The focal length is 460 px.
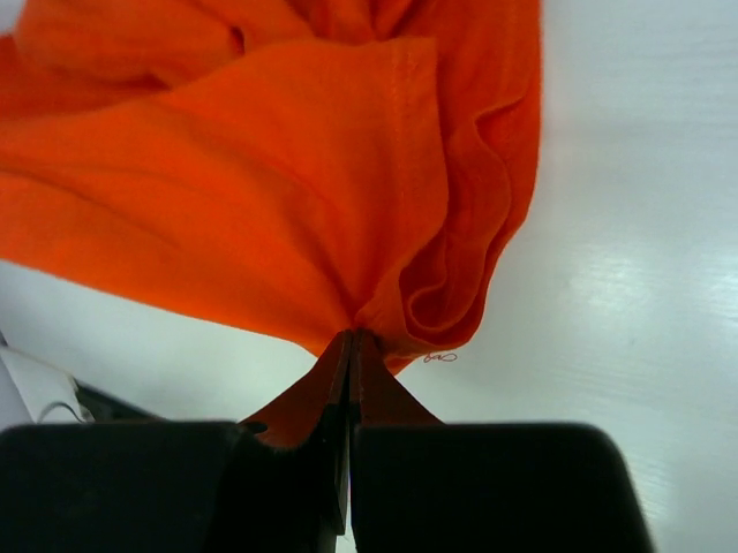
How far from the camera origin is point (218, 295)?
0.209 meters

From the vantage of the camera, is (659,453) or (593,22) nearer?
(593,22)

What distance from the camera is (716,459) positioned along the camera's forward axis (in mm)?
226

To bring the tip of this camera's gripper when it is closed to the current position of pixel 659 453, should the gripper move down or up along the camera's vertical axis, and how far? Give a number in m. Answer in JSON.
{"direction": "down", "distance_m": 0.073}

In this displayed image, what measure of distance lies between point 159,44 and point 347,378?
227 mm

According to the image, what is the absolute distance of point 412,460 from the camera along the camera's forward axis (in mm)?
32

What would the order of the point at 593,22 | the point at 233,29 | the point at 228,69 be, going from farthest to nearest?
the point at 233,29, the point at 228,69, the point at 593,22

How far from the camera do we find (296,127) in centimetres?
19.6

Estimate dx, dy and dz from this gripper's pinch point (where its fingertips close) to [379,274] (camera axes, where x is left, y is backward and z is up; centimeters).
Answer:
(-0.9, -3.9, 2.1)

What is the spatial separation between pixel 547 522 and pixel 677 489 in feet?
0.923

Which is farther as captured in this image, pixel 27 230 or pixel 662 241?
pixel 27 230

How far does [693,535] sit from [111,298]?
501 mm

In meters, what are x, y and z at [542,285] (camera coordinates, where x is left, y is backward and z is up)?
(-0.087, -0.232, -0.003)

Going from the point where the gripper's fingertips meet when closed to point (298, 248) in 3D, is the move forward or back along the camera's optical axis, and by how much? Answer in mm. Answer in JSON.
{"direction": "forward", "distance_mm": 47}

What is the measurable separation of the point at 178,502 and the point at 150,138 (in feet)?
0.725

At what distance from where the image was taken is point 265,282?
20.2 centimetres

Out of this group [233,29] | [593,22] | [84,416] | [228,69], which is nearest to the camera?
[593,22]

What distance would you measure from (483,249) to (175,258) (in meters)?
0.141

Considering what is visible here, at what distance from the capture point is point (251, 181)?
0.203 metres

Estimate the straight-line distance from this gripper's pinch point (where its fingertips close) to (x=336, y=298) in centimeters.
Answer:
4.4

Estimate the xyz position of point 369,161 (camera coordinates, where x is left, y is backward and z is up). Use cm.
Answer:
(0.1, -19.1, 4.9)

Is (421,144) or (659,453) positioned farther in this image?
(659,453)

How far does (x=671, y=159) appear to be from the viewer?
183mm

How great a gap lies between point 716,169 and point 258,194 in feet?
0.616

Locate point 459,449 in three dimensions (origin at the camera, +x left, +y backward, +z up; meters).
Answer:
(-0.006, -0.032, -0.012)

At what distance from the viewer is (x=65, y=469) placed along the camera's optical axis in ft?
0.104

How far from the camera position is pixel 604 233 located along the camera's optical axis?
207 millimetres
